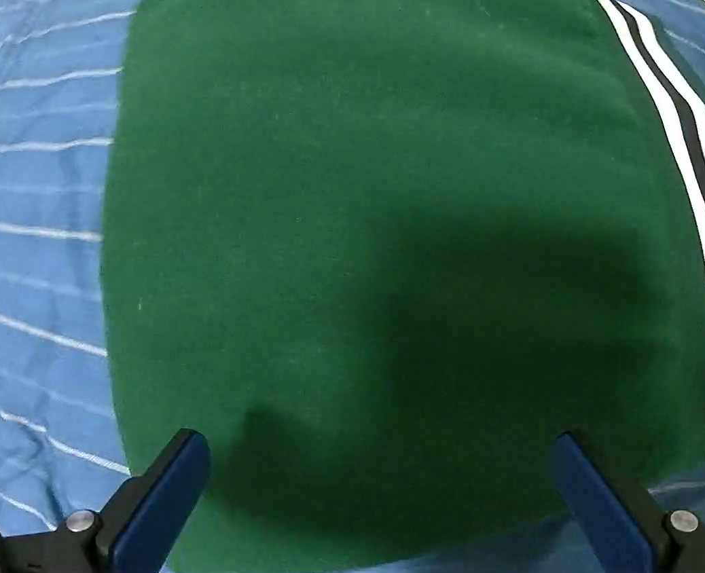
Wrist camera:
Prompt: What is the distance between the camera and pixel (x=549, y=276)?
(A) 0.170 m
(B) 0.086 m
Response: A

Prompt: Farther one, pixel (x=621, y=571) or pixel (x=52, y=211)?
(A) pixel (x=621, y=571)
(B) pixel (x=52, y=211)
Response: B

Prompt: Work out how far pixel (x=61, y=502) is from the camera's viewpoint.
(A) 0.197 m
(B) 0.672 m
(C) 0.364 m
Response: A

